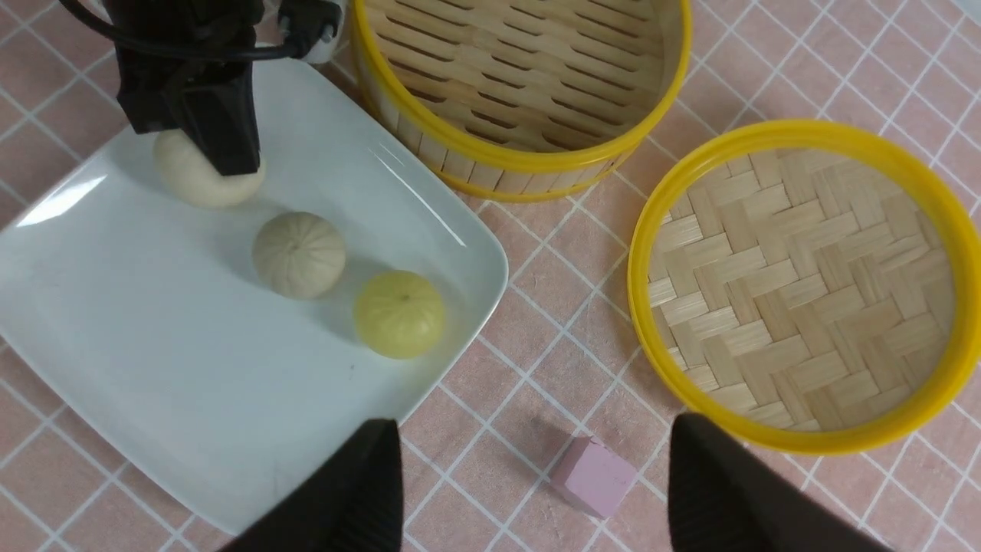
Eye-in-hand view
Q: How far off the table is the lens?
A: 44.6 cm.
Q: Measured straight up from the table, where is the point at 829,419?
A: 3.7 cm.
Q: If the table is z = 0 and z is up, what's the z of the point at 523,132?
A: 3.0 cm.
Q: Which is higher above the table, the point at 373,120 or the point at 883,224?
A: The point at 883,224.
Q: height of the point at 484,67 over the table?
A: 2.8 cm.
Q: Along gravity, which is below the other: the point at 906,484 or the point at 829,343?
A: The point at 906,484.
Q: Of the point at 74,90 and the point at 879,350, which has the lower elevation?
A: The point at 74,90.
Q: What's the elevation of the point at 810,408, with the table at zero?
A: 3.1 cm.
